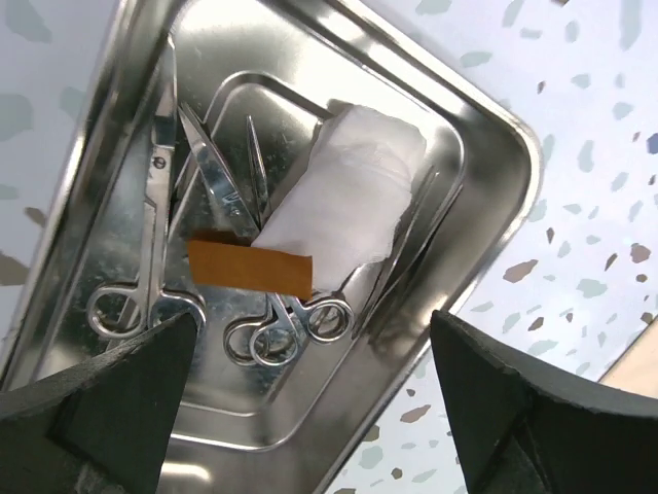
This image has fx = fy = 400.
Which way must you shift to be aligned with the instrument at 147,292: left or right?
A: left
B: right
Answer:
A
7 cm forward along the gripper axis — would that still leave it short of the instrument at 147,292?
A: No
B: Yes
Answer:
A
